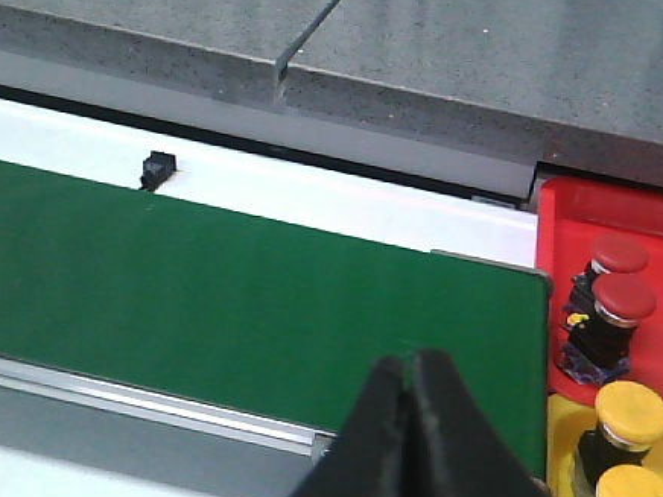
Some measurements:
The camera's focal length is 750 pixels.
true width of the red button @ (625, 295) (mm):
35
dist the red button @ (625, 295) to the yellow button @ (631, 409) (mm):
87
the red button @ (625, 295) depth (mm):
446
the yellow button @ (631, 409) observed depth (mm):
376
